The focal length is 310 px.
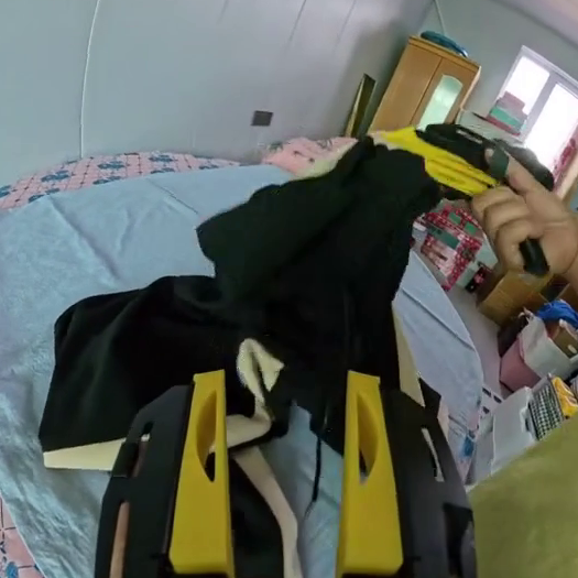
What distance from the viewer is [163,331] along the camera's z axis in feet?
1.582

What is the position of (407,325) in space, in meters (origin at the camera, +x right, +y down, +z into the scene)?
(0.305, 0.082, 0.764)

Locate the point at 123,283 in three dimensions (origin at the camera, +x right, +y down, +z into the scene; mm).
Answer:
(-343, -27, 606)

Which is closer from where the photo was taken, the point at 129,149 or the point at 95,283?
the point at 95,283

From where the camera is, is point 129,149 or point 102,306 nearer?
point 102,306

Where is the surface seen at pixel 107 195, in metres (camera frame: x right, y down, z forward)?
(-0.563, -0.329, 0.895)

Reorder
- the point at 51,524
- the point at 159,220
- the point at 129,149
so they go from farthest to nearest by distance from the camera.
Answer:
the point at 129,149 > the point at 159,220 > the point at 51,524

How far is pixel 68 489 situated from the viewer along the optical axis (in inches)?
10.79

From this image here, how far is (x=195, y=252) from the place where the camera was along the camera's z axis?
0.752 metres

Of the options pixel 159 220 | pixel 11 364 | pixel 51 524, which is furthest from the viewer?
pixel 159 220

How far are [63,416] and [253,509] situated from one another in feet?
0.944

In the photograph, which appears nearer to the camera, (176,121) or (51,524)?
(51,524)

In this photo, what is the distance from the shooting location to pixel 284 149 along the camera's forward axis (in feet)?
7.239

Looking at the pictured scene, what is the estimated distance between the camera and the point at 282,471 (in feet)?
1.309

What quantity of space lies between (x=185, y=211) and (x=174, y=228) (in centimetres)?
11.3

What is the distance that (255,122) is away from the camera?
2.109 meters

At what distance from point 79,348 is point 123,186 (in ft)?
2.417

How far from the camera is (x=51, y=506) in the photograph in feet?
0.810

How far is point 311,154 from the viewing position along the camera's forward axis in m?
2.180

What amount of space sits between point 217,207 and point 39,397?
0.754 meters

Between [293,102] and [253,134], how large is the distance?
52.1 centimetres

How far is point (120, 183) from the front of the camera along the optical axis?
3.229 ft

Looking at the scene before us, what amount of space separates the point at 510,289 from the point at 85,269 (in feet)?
14.344
